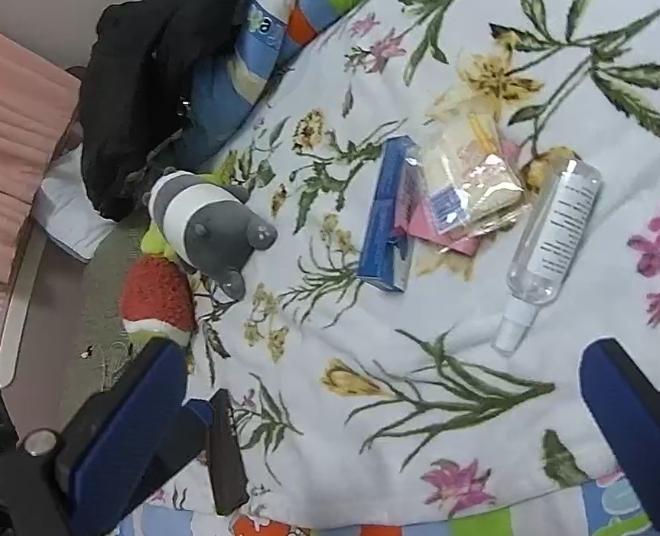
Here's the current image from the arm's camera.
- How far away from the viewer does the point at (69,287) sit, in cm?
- 125.5 cm
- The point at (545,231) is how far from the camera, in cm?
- 28.3 cm
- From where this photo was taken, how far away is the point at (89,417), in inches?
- 3.3 in
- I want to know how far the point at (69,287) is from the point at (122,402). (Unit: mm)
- 1378 mm
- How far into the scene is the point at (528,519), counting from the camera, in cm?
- 25.8 cm
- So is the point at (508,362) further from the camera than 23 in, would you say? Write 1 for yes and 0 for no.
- 0
